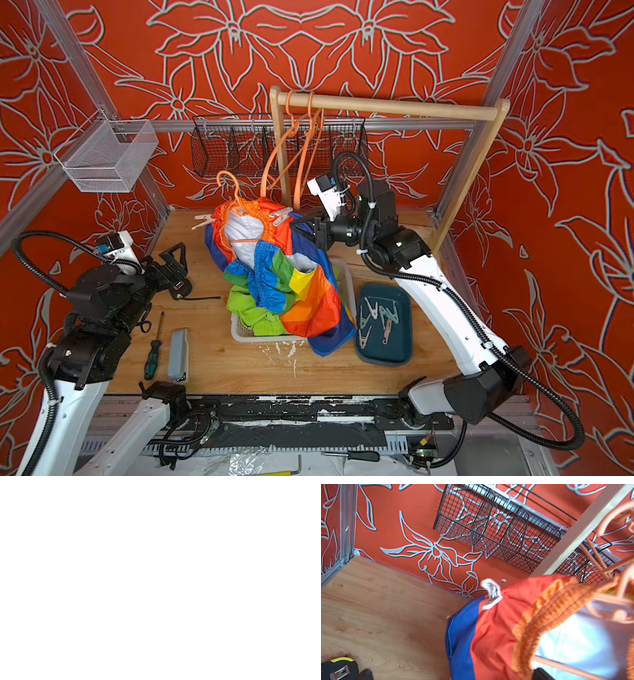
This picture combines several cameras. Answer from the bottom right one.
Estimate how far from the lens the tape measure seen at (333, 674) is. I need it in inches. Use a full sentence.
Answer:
From the viewpoint of this photo, the tape measure seen at (333, 674) is 11.3 inches away.
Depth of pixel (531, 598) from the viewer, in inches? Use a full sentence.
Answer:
The camera is separated from pixel (531, 598) by 10.2 inches.
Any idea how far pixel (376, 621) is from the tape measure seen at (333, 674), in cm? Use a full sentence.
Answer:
The straight-line distance between pixel (376, 621) and the tape measure seen at (333, 674) is 16.4 centimeters.
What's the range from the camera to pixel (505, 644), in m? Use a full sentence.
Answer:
From the lens, pixel (505, 644) is about 0.247 meters away.
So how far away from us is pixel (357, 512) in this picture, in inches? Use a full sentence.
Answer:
The distance from the camera to pixel (357, 512) is 19.3 inches.
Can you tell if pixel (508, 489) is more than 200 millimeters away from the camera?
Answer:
yes
